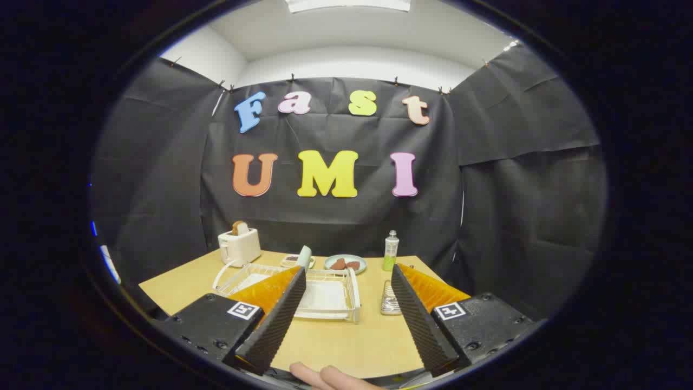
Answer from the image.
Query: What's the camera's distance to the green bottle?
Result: 28.3 inches.
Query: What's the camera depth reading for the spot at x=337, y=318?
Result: 14.2 inches.
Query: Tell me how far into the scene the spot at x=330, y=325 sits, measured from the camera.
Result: 13.3 inches.
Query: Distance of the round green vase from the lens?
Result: Can't see any round green vase.
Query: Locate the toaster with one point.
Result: x=239, y=246
